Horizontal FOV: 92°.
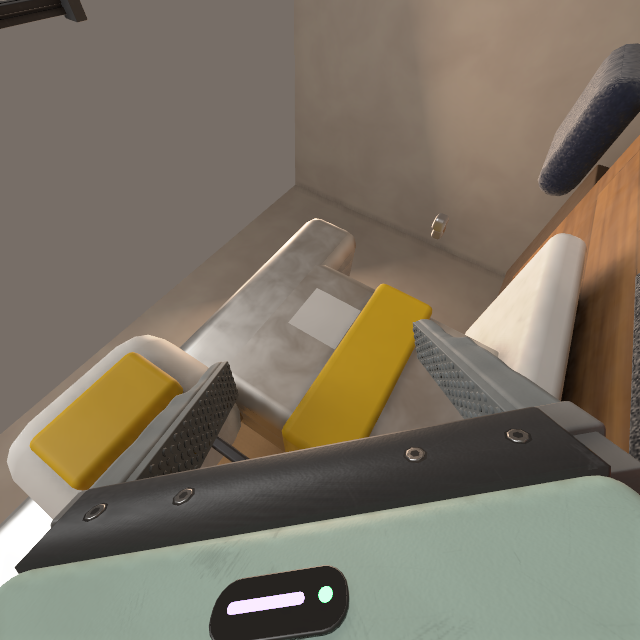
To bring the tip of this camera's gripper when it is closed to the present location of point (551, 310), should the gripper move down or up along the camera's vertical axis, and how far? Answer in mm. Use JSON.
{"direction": "up", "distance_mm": 40}

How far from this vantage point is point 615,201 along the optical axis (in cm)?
72.8

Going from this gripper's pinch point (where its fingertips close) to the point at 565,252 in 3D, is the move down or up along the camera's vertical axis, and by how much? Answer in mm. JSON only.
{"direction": "up", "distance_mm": 153}

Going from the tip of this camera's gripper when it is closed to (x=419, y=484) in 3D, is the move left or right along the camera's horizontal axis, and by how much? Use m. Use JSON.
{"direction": "right", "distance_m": 0.017}

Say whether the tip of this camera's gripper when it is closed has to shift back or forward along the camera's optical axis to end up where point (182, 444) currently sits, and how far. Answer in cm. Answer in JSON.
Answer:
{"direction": "back", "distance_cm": 6.2}

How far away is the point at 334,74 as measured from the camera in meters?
2.124

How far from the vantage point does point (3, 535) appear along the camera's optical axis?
376 millimetres

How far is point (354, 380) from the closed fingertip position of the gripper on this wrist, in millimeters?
331

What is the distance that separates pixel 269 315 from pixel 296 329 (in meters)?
0.059

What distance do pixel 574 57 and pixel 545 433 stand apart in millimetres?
2275

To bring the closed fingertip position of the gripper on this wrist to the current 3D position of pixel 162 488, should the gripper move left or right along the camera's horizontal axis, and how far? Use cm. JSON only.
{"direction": "left", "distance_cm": 3.8}

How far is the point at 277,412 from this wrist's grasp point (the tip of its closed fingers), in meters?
0.326

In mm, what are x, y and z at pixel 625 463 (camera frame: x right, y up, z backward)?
(63, -30, -63)

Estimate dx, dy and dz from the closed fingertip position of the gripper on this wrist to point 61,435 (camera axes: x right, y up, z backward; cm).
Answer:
(-26.0, -9.2, -12.3)

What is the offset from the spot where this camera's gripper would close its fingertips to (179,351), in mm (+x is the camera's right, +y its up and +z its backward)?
(-192, -19, -231)

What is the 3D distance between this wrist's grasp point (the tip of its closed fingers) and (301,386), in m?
0.330

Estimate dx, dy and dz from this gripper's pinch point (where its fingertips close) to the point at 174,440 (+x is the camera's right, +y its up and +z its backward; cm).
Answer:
(-5.7, -2.2, 6.7)

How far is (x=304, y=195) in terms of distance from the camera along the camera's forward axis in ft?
9.627

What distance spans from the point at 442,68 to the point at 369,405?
2.165 m

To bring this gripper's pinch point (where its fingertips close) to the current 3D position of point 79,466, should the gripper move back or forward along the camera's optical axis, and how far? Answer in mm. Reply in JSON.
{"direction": "forward", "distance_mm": 109}
